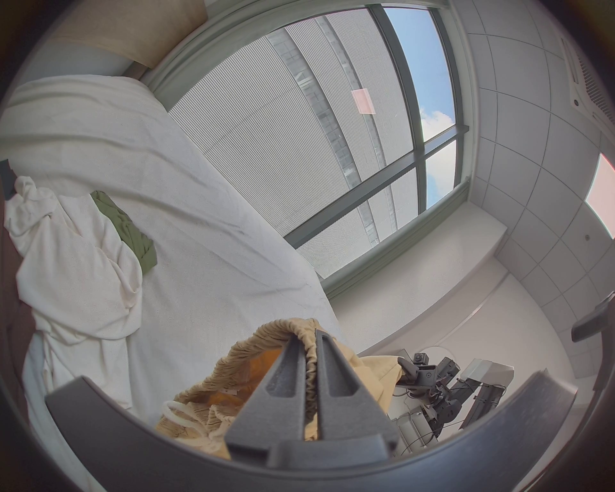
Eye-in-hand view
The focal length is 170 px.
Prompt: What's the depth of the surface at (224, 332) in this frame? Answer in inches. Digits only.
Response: 11.9

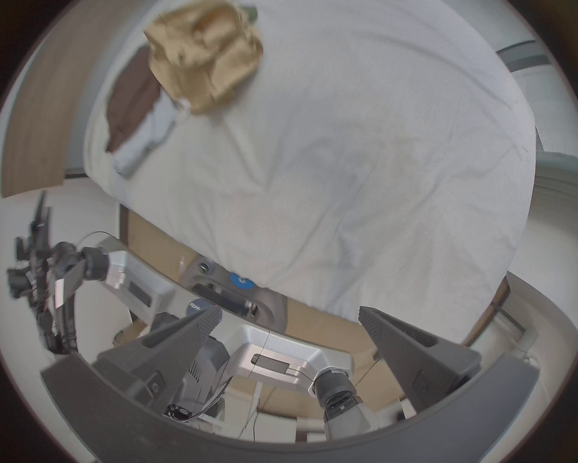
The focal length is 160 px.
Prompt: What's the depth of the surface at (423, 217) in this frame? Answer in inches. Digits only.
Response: 11.2

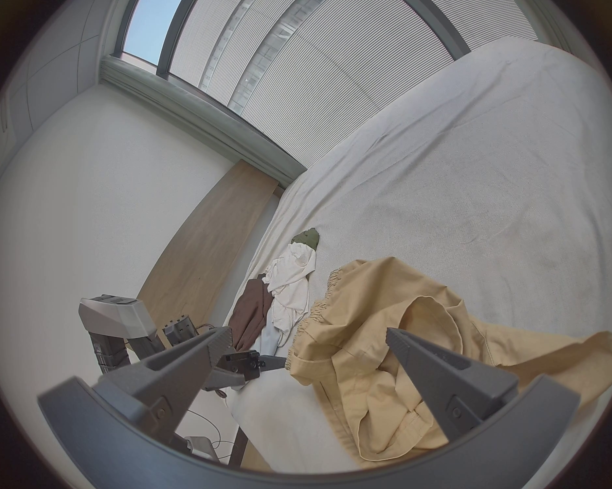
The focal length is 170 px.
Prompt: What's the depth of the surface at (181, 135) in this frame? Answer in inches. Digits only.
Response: 42.2

